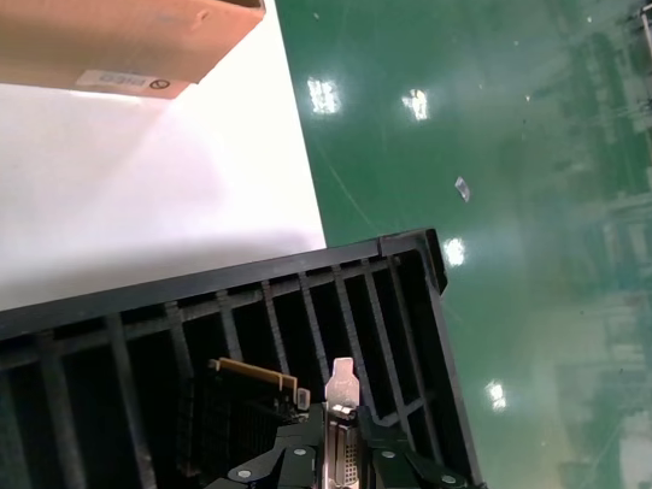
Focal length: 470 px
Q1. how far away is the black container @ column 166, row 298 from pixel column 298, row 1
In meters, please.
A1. 1.74 m

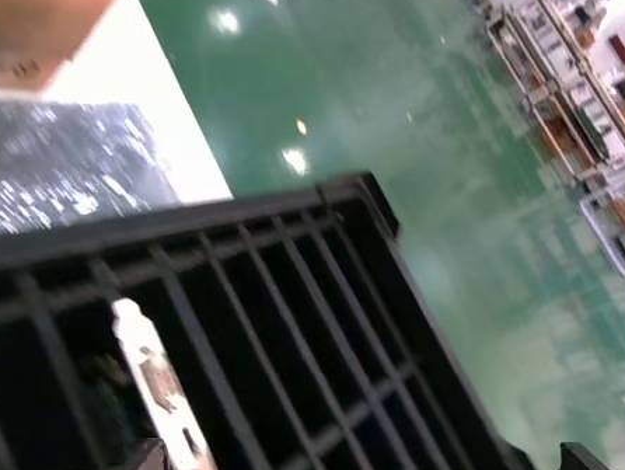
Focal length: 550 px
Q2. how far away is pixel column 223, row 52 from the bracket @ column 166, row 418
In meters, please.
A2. 2.04 m

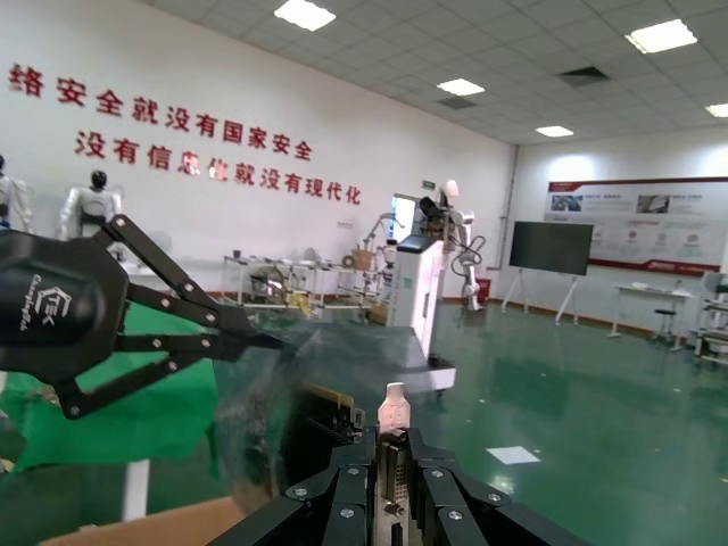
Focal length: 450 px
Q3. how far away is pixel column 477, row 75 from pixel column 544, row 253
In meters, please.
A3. 2.82 m

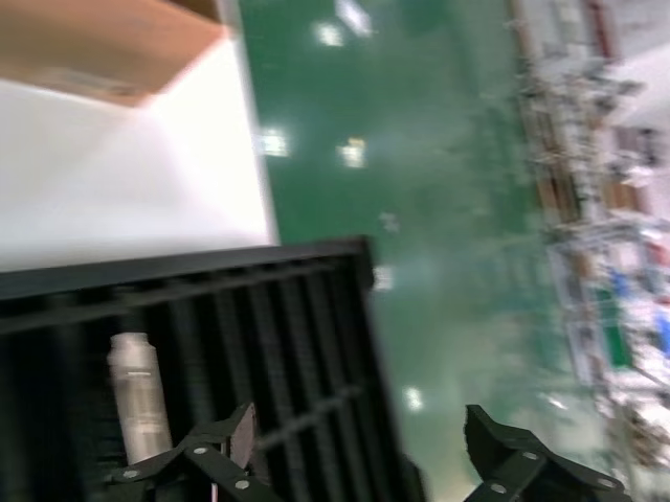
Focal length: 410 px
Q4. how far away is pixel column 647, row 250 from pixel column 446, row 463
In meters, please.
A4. 4.59 m

